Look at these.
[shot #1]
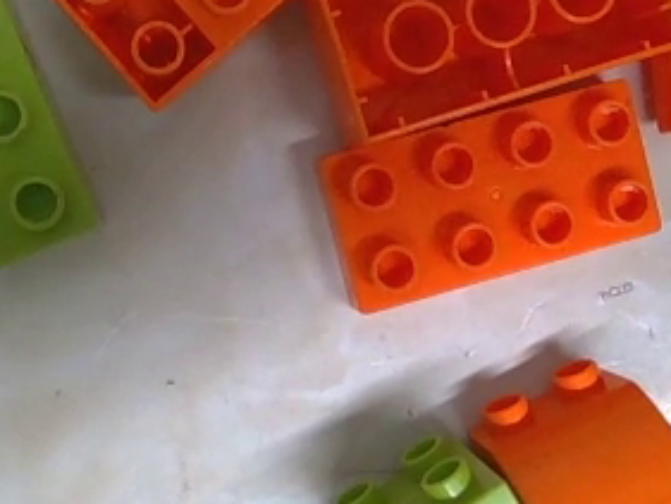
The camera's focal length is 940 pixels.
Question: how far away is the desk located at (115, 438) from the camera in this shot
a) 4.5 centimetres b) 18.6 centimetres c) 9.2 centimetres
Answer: b

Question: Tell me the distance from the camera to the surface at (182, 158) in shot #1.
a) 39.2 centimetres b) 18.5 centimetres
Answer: b

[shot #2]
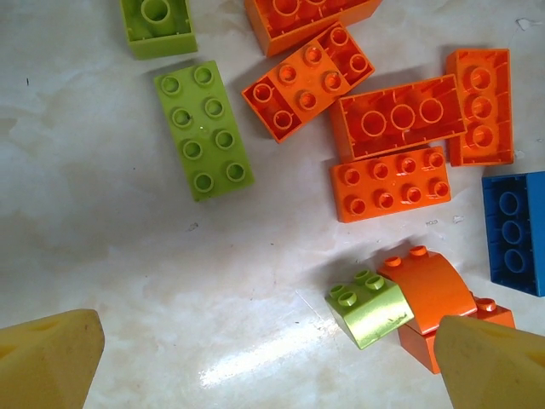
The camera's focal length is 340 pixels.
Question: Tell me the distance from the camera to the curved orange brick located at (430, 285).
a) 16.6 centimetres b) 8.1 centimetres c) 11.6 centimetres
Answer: a

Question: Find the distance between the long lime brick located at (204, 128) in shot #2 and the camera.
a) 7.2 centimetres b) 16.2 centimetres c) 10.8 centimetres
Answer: b

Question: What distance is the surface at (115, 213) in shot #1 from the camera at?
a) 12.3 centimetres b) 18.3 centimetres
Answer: b

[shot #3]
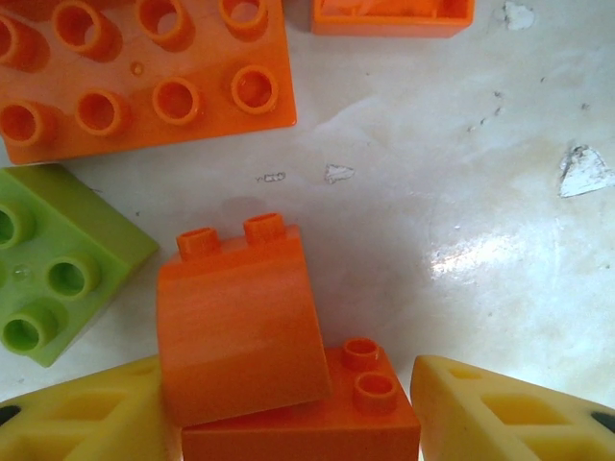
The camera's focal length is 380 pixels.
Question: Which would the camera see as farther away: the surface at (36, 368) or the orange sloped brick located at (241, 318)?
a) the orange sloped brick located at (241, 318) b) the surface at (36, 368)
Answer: b

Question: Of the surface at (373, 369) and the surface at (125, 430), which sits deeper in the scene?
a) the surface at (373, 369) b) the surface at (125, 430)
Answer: a

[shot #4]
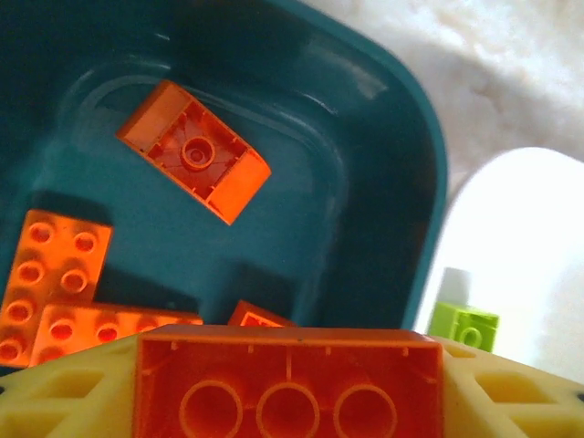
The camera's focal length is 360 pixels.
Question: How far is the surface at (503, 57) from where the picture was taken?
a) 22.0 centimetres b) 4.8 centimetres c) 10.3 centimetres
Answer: a

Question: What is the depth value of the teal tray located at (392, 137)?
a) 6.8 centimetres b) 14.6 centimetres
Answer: b

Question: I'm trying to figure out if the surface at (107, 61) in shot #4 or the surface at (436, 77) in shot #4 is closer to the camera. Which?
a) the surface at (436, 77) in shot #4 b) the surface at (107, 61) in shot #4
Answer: b

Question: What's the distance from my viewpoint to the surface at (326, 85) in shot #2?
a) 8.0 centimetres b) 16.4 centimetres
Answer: b

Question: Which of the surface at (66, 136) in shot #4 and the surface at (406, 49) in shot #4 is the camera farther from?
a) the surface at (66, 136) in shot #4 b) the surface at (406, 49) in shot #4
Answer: b

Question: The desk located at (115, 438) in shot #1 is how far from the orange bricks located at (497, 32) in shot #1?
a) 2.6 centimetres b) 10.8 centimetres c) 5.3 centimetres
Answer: b

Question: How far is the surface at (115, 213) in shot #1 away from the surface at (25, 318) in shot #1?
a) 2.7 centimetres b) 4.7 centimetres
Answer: a

